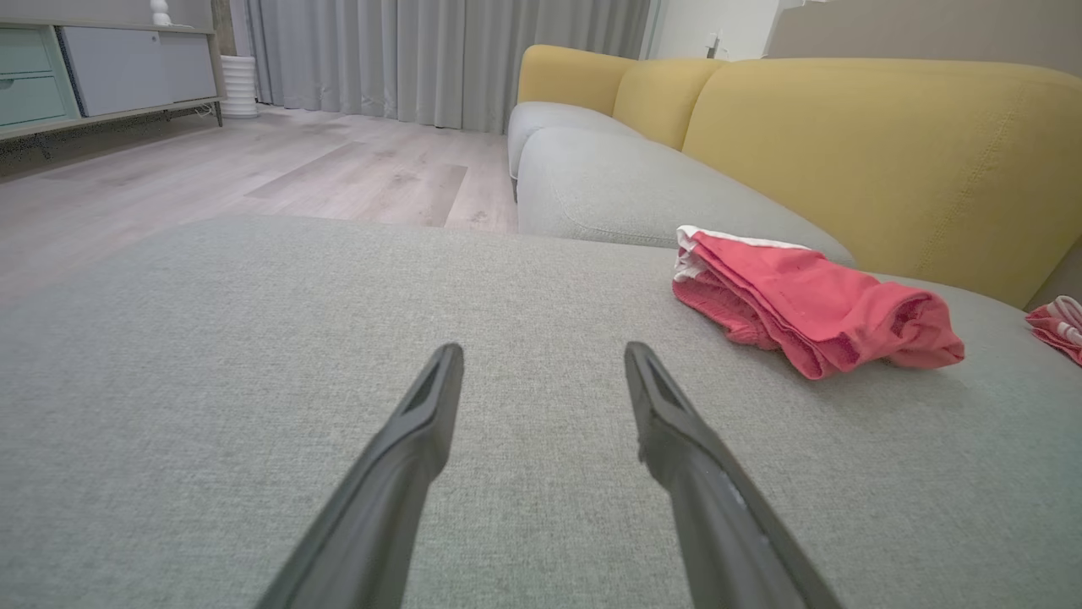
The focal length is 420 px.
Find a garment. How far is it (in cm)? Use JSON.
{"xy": [798, 305], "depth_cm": 26.1}
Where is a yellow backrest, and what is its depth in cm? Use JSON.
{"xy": [918, 153], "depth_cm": 67.2}
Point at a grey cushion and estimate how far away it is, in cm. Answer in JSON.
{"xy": [208, 369], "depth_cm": 21.1}
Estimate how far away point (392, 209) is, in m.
1.540
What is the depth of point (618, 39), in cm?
321.8
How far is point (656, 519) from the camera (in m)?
0.175
